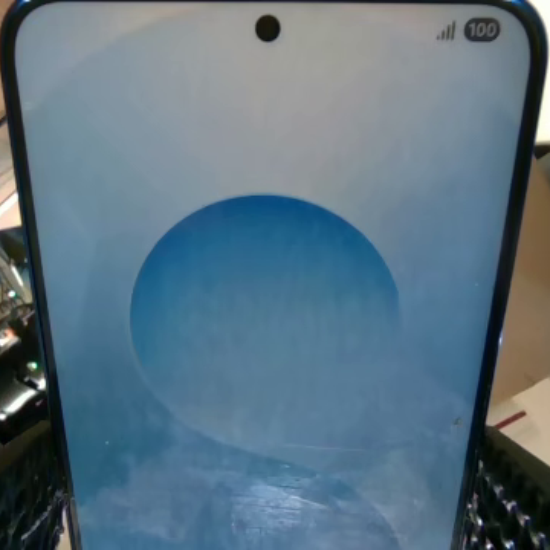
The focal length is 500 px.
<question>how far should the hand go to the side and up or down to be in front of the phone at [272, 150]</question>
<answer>right by 0.001 m, up by 0.057 m</answer>
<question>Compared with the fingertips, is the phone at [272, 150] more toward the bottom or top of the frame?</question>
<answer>top</answer>
